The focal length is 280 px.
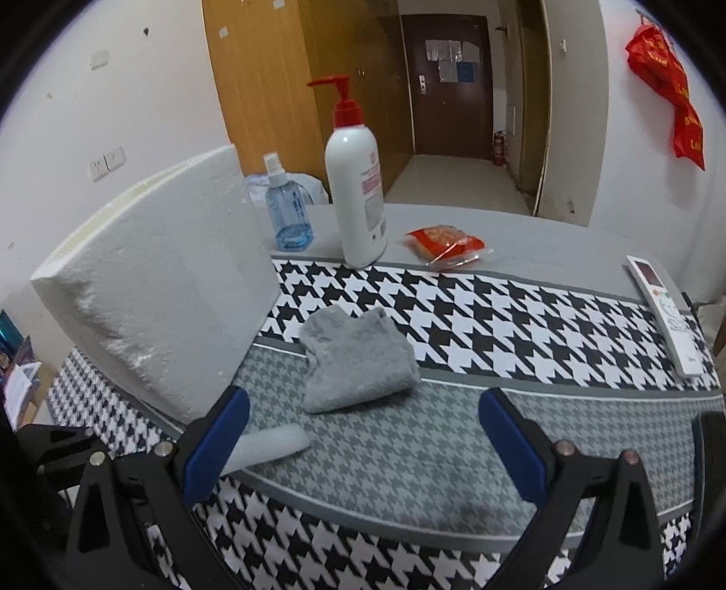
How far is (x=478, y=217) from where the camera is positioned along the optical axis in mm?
353

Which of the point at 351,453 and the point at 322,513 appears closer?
the point at 322,513

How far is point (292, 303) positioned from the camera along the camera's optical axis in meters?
0.27

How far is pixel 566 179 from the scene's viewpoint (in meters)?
1.09

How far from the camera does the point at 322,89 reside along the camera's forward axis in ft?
3.40

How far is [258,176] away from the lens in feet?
4.46

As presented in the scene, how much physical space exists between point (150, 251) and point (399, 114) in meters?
3.04

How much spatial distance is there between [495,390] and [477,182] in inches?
111.89

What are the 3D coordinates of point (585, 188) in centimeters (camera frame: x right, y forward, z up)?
(102.2, 88.4, 55.7)

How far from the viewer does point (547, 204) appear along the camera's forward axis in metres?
1.44

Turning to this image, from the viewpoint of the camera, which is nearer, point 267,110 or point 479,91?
point 267,110

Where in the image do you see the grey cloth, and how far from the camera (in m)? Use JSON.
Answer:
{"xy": [354, 359], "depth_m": 0.192}

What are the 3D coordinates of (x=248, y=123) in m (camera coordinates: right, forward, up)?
(-0.615, 1.153, 0.991)

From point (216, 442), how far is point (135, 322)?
0.10 meters

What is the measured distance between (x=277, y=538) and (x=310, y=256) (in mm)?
294

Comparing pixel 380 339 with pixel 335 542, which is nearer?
pixel 335 542

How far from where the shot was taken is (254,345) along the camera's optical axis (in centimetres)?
23.9

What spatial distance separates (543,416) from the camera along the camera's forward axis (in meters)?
0.15
